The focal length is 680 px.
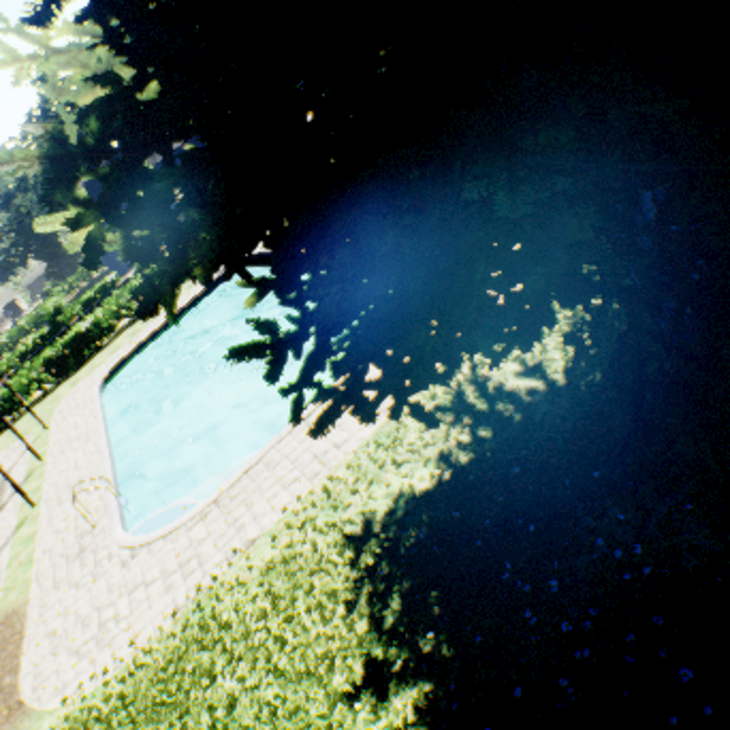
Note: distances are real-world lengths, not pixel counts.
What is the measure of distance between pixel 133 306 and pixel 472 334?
3656cm

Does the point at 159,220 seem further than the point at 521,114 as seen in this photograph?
Yes

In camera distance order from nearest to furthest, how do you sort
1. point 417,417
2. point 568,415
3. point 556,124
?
1. point 556,124
2. point 417,417
3. point 568,415

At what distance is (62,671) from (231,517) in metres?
3.91

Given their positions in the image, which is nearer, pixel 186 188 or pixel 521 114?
pixel 521 114

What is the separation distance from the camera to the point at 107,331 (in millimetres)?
38822

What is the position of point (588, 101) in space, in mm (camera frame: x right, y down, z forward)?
(1867, -2246, 5922)

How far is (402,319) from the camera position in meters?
5.33

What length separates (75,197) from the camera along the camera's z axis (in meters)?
6.00

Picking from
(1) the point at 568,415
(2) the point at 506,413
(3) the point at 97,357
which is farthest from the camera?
(3) the point at 97,357

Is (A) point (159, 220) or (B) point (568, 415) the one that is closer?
(A) point (159, 220)

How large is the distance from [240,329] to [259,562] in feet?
77.4

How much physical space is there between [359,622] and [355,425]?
4366mm

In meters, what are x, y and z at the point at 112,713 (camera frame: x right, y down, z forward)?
(-3.78, 5.10, 10.54)

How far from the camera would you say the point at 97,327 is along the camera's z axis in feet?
126

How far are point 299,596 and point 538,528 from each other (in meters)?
3.53

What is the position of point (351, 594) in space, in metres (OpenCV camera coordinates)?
(-0.25, 2.85, 9.39)

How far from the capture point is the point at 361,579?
31.6 feet

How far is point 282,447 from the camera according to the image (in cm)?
1405

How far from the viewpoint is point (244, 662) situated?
9.75 meters

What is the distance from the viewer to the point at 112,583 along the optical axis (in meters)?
13.8

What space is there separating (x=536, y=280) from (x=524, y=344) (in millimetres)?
952

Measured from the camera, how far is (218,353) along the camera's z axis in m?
33.8
